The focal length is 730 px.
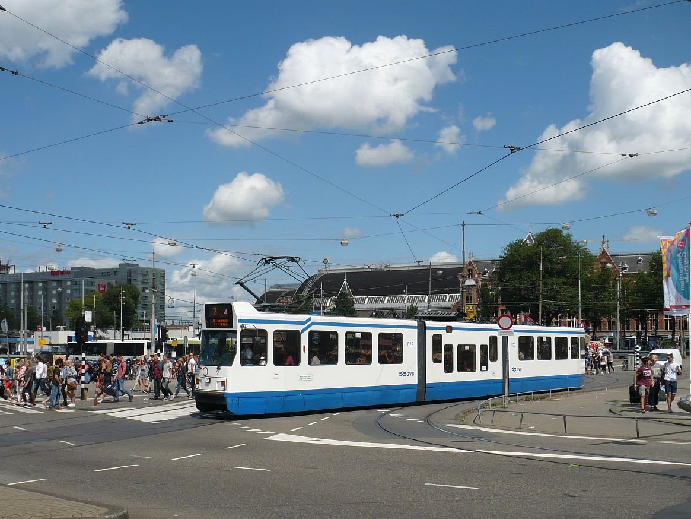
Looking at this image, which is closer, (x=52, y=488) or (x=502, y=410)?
(x=52, y=488)

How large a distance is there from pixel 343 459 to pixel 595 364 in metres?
46.2

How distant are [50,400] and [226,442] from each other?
10.6 metres

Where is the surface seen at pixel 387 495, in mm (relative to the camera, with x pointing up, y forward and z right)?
(-2770, 8626, 488)

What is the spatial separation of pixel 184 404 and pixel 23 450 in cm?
1080

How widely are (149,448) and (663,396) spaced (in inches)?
666

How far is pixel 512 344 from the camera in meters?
27.8

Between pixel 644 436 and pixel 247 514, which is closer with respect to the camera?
pixel 247 514

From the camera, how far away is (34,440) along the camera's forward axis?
14.8 metres

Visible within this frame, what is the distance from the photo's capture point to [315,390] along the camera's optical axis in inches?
792

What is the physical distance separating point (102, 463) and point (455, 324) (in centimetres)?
1544

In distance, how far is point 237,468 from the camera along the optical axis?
426 inches

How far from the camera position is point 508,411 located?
16.5 metres

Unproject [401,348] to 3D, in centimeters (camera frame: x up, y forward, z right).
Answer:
(-275, 2277, 175)

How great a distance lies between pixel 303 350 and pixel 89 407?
7.89m

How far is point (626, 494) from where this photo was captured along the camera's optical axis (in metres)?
8.54

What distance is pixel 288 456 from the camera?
12053mm

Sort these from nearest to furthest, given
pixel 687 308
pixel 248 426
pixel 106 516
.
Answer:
pixel 106 516
pixel 248 426
pixel 687 308

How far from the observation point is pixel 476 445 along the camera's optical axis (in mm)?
13419

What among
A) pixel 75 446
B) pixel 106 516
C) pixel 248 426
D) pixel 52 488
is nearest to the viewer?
pixel 106 516

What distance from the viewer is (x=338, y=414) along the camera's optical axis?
2047 centimetres

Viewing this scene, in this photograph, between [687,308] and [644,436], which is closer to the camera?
[644,436]

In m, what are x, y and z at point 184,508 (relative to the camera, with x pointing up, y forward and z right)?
(-2.74, 8.09, -1.77)
